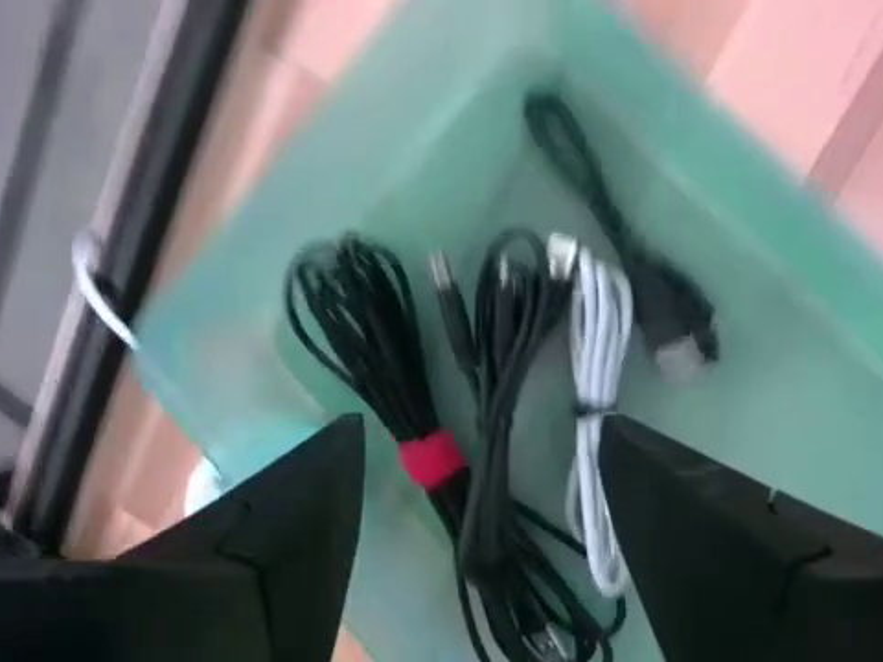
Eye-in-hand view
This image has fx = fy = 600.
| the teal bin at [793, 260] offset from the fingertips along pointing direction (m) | 0.116 |
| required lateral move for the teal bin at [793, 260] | right |
